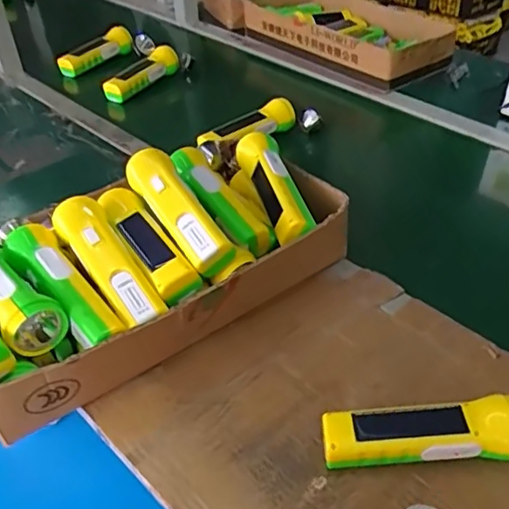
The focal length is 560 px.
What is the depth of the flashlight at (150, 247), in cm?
57.0
